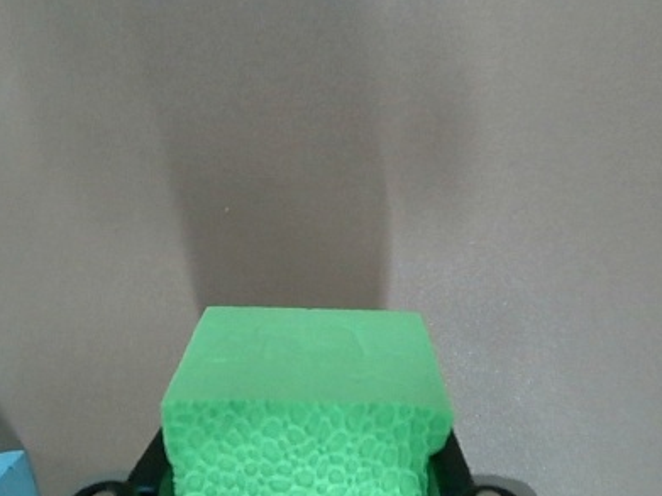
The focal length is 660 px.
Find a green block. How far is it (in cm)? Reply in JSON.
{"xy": [305, 417], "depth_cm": 12.8}
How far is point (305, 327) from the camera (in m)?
0.166
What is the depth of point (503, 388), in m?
0.233
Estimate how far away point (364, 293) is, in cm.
22.9
